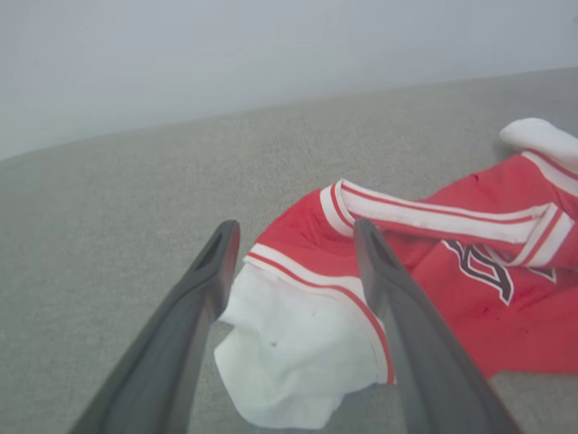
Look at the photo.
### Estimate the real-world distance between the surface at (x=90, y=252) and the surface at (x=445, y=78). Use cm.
70.0 centimetres

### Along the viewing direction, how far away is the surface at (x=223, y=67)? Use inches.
20.4 inches

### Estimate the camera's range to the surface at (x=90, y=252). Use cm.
24.5 centimetres

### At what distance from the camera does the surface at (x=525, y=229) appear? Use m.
0.181 metres

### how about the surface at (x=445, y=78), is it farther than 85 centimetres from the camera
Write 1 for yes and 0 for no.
0

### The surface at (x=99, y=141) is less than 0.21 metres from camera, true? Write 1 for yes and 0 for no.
0

